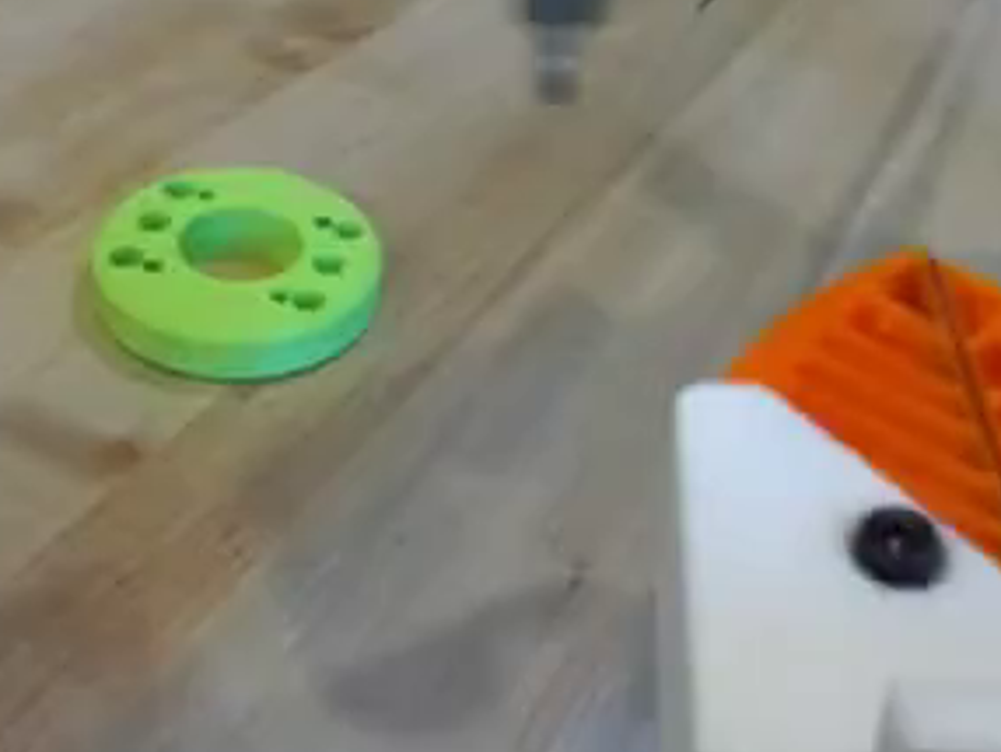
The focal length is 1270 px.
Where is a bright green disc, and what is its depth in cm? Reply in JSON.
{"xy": [236, 253], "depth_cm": 43.1}
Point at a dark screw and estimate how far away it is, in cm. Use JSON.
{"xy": [894, 533], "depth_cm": 11.5}
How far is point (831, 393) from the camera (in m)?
0.14
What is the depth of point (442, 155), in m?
0.51
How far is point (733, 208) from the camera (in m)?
0.52
